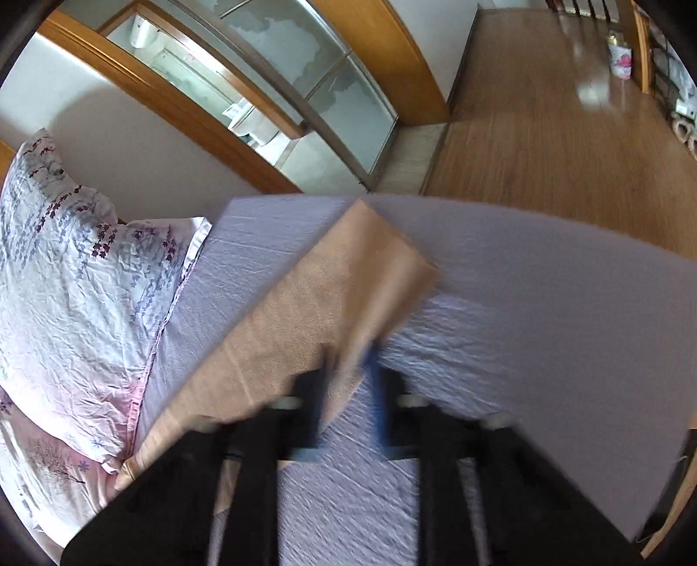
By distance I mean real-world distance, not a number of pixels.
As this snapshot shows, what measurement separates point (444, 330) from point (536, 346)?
0.180 feet

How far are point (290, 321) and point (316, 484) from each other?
124 millimetres

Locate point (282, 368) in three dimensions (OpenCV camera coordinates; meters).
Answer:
(-0.051, 0.064, 0.191)

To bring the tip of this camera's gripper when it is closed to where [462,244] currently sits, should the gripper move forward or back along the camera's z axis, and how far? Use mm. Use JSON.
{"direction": "forward", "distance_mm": 30}

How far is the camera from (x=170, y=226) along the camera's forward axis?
0.320m

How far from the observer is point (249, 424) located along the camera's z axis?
7.1cm

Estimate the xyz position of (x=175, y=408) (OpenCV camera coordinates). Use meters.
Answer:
(-0.198, 0.141, 0.233)

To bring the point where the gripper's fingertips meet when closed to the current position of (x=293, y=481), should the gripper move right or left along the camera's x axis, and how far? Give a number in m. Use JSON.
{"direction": "left", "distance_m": 0.040}

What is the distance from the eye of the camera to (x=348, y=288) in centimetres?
18.7

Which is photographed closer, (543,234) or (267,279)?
(543,234)

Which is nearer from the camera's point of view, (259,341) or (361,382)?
(361,382)

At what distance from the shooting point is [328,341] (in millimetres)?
179

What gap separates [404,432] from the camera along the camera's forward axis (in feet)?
0.248

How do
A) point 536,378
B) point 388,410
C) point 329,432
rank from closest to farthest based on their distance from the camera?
1. point 388,410
2. point 536,378
3. point 329,432

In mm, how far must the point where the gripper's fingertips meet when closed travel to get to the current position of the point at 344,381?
40

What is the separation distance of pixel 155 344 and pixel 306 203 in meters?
0.302

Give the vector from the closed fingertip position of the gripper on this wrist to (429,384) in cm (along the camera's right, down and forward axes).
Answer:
(4.3, 1.9, 0.8)

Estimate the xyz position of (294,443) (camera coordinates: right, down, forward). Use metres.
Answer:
(-0.017, 0.050, 0.072)

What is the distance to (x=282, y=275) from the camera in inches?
8.99

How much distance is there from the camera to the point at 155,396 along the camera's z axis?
0.268m

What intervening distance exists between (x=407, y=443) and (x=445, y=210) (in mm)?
153

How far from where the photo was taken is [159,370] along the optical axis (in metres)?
0.283

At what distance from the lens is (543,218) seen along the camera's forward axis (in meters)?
0.138

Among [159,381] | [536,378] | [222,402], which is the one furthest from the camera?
[159,381]

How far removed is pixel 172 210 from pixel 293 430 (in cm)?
49.4

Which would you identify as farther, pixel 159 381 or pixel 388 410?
pixel 159 381

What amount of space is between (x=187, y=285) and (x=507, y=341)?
0.356 metres
